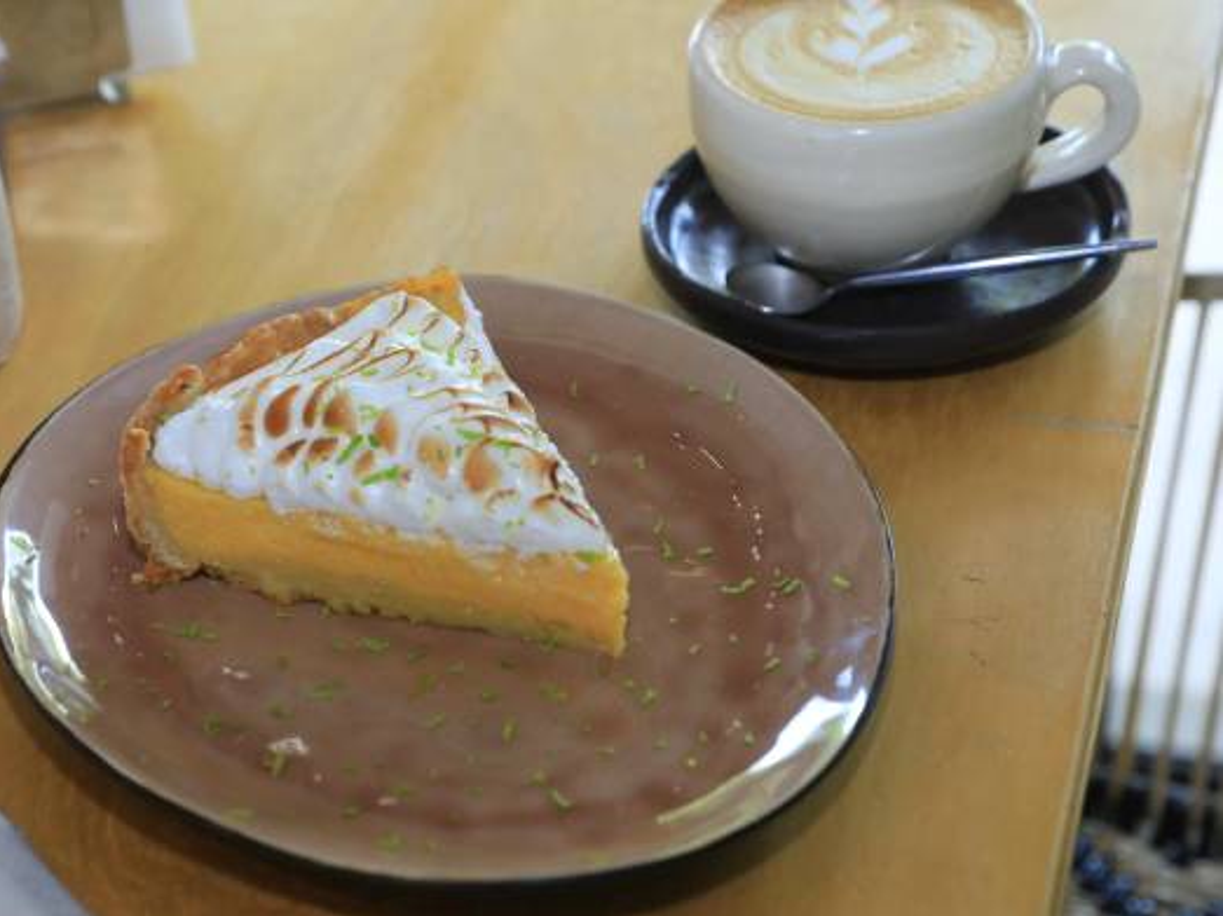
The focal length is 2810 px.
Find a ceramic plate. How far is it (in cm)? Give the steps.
Position in the image: (476, 699)
Edges: (12, 664), (891, 593)
Span in pixels = √((891 − 12)² + (664 − 593)²) = 882 px
Physical span ≈ 21.6 cm
Depth = focal length × physical span / span in pixels = 2810 × 21.6 / 882 = 68.8 cm
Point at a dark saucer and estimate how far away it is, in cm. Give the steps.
Position in the image: (891, 315)
Edges: (657, 272), (1107, 282)
Span in pixels = √((1107 − 657)² + (282 − 272)²) = 450 px
Physical span ≈ 12.9 cm
Depth = focal length × physical span / span in pixels = 2810 × 12.9 / 450 = 80.6 cm
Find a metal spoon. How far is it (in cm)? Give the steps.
Position in the image: (818, 291)
Edges: (734, 291), (1151, 244)
Span in pixels = √((1151 − 734)² + (291 − 244)²) = 420 px
Physical span ≈ 12.1 cm
Depth = focal length × physical span / span in pixels = 2810 × 12.1 / 420 = 81.0 cm
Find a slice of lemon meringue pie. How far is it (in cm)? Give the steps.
Position in the image: (373, 476)
Edges: (139, 411), (617, 551)
Span in pixels = √((617 − 139)² + (551 − 411)²) = 498 px
Physical span ≈ 12.6 cm
Depth = focal length × physical span / span in pixels = 2810 × 12.6 / 498 = 71.1 cm
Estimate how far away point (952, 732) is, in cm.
68.8
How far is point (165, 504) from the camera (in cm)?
71.9
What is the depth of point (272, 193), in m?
0.90
